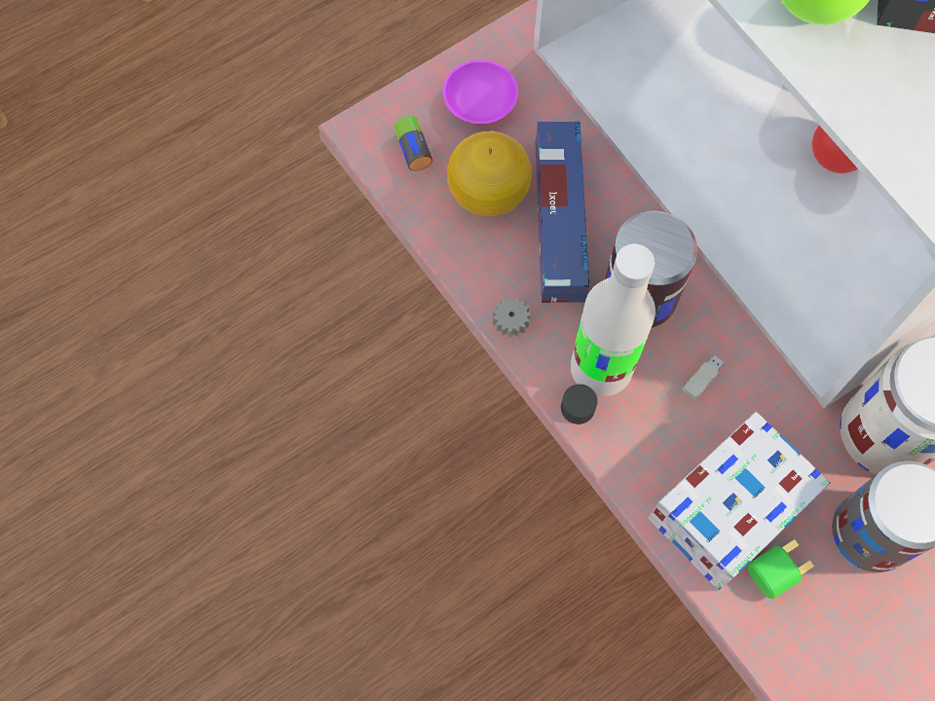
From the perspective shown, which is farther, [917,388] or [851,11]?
[917,388]

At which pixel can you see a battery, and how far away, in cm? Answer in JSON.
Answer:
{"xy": [413, 143], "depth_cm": 116.9}

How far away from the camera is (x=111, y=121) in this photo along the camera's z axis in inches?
85.15

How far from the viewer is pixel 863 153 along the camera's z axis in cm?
83.9

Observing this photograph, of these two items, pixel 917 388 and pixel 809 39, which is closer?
pixel 809 39

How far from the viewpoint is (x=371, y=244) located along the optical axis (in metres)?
2.071

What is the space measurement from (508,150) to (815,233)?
31.9 cm

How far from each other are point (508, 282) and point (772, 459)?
12.08 inches

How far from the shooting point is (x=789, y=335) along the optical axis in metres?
1.113

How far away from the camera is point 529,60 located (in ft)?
4.060

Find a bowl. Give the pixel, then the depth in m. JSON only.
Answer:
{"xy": [480, 92], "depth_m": 1.218}

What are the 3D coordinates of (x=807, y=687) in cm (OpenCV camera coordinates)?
(29.4, 29.2, 100.2)

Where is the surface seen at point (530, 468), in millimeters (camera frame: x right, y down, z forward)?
(104, 196, 1921)

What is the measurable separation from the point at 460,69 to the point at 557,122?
0.127m

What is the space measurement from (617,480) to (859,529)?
21.4 cm

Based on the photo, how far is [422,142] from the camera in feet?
3.846

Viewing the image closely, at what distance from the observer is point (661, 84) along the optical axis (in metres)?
1.217

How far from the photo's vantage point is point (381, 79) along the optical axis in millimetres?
2200

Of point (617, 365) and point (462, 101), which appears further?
point (462, 101)
